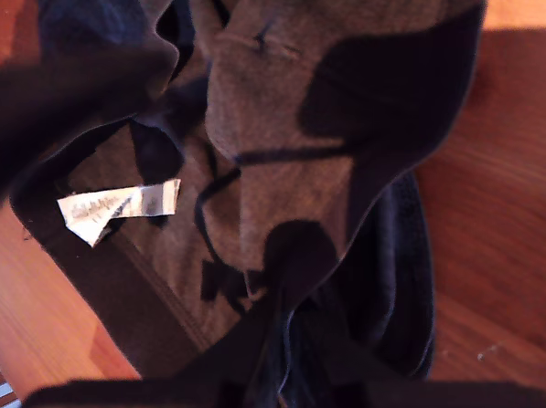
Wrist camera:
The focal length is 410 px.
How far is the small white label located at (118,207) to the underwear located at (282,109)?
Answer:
10.7cm
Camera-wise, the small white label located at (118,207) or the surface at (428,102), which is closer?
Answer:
The surface at (428,102), by the look of it.
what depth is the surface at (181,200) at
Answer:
18.9cm.
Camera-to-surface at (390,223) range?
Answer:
It's 13.0cm away.
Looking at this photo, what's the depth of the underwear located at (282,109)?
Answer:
The depth is 14.2cm.
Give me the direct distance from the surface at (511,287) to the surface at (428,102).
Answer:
Roughly 5.8cm in a straight line.
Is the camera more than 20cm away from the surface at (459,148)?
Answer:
No.
